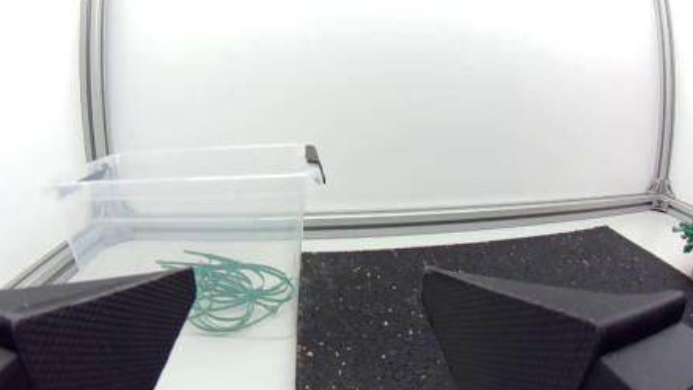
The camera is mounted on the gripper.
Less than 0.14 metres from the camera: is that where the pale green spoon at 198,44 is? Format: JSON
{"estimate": null}
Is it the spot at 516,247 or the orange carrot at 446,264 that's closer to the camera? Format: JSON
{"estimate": null}
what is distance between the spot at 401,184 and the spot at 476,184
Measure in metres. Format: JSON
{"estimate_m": 0.157}
